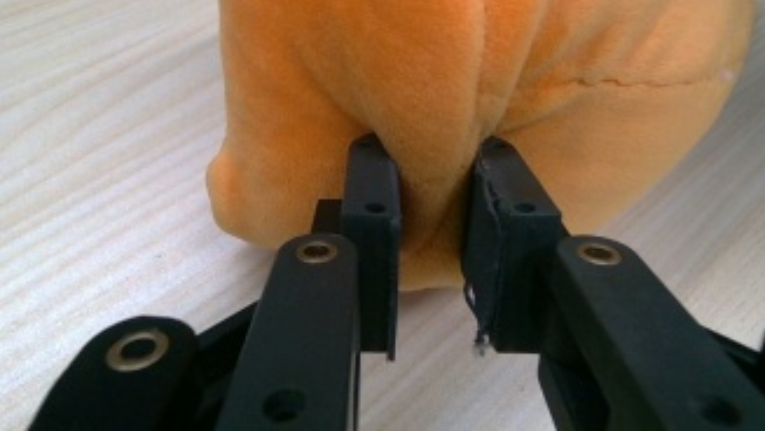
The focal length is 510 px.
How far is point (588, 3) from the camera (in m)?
0.099
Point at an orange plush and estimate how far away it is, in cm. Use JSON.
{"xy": [462, 5], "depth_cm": 8.1}
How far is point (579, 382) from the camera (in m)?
0.068
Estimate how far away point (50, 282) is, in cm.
14.1
